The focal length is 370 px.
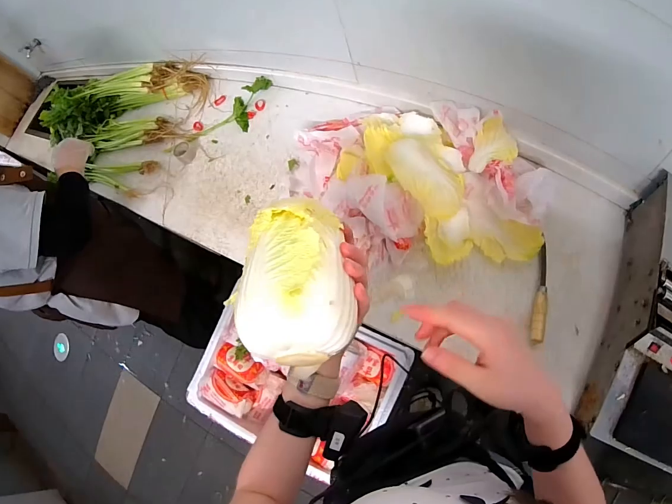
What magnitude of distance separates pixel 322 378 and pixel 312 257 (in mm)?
152

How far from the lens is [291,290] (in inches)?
10.68

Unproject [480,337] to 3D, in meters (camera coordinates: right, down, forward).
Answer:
(0.113, 0.064, 0.264)

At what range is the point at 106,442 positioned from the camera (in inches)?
57.87

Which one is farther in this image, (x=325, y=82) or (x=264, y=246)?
(x=325, y=82)

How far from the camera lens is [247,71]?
0.833 m

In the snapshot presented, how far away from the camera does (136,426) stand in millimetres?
1466

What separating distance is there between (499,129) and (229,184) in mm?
557

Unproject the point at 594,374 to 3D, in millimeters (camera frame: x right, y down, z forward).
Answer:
(440, 189, 478)

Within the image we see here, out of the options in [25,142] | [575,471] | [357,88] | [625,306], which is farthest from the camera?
[25,142]

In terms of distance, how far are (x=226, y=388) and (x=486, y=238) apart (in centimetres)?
85.9

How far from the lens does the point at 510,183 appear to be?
572 millimetres

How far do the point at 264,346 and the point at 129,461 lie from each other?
5.929 feet

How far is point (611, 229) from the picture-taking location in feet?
1.863

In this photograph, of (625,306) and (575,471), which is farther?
(625,306)

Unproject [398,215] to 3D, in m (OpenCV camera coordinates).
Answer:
(0.101, -0.061, 0.592)

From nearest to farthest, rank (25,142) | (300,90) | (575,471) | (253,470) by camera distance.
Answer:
(575,471) < (253,470) < (300,90) < (25,142)

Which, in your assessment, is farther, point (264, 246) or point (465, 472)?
point (465, 472)

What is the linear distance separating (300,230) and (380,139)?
1.213ft

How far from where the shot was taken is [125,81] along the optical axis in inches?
33.64

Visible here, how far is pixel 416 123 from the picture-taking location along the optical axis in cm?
66.1

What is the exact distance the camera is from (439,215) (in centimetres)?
58.6

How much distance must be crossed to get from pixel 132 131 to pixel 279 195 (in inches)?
20.08
